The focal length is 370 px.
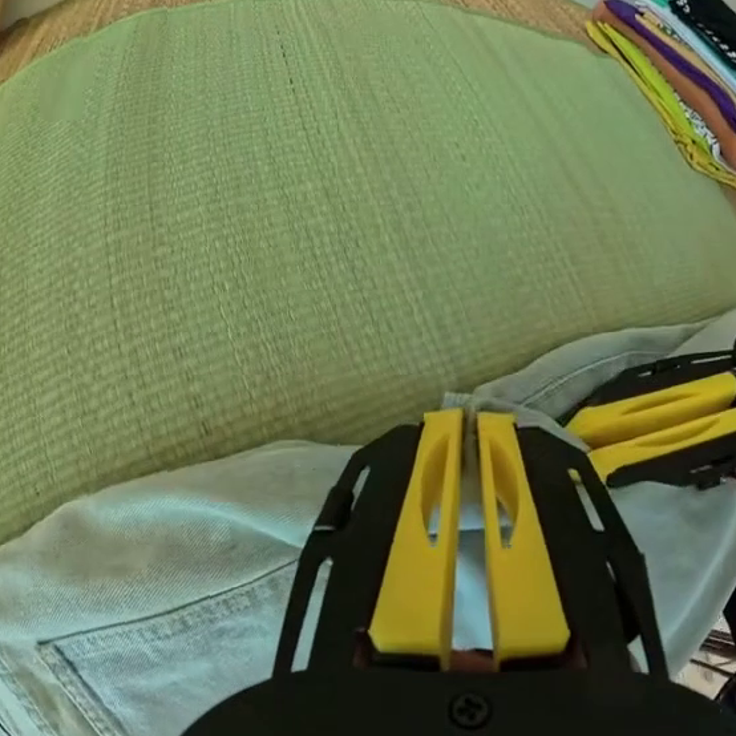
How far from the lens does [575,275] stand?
1.047 ft

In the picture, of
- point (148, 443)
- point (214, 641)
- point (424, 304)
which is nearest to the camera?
point (214, 641)

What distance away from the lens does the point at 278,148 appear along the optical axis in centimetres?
28.7

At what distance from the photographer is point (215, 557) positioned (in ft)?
0.573

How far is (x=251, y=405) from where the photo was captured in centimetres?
24.1

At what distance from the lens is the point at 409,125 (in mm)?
323

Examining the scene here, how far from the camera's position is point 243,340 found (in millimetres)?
248

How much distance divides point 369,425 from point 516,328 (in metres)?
0.144

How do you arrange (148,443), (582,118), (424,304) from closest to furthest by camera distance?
(148,443)
(424,304)
(582,118)

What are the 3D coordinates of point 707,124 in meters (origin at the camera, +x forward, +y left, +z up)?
(0.426, -0.571, 0.501)

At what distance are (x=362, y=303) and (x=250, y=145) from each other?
0.168m

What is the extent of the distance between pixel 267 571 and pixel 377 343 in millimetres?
161

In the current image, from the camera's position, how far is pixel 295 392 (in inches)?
9.75

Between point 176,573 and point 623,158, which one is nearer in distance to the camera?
point 176,573

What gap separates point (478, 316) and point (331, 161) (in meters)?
0.177

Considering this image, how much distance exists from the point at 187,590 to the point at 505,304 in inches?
11.58

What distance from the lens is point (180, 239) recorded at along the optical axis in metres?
0.254

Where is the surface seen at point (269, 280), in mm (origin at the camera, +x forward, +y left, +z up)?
(261, 70, 60)

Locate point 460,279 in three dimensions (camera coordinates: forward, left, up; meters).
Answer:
(0.291, -0.071, 0.072)

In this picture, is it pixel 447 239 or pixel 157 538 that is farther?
pixel 447 239

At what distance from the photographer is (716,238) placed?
424 mm

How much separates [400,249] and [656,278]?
1.035 feet

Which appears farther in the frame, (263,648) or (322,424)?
(322,424)
